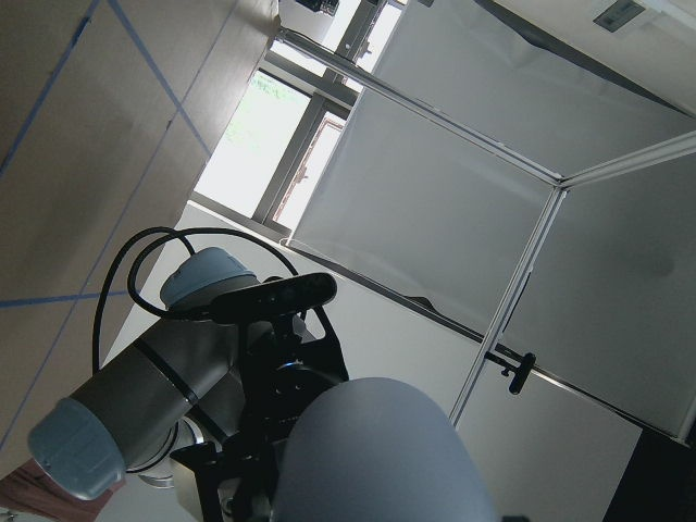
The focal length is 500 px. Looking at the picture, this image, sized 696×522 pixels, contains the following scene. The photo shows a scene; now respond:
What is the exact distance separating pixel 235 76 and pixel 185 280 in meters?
0.828

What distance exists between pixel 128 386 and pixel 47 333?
520 millimetres

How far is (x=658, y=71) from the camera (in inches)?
104.74

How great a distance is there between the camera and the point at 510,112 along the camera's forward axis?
2.767 metres

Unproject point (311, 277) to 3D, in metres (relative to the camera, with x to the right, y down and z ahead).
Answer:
(-0.026, 0.010, 0.354)

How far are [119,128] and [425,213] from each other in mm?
2058

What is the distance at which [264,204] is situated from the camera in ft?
8.880

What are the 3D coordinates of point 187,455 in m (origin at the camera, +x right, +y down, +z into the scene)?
(-0.095, 0.114, 0.299)

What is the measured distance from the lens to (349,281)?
256.4cm

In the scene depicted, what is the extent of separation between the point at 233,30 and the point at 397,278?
179.6 cm

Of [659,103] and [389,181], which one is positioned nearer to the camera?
[389,181]

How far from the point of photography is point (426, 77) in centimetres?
271.5

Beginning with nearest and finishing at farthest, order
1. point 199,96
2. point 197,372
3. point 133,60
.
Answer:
point 197,372 < point 133,60 < point 199,96

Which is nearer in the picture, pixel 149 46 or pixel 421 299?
pixel 149 46

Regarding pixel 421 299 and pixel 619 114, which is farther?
pixel 619 114

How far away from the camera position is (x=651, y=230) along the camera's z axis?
110.32 inches

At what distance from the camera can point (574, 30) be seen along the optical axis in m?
2.656

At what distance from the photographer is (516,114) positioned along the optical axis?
2.771 meters

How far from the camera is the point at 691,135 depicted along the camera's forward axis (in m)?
0.992

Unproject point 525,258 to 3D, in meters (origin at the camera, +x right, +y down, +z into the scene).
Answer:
(0.488, -0.013, 1.387)

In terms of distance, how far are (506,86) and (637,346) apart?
1609 millimetres

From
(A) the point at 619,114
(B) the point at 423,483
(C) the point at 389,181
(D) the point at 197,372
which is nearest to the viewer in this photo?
(B) the point at 423,483

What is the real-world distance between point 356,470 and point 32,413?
1.012 m
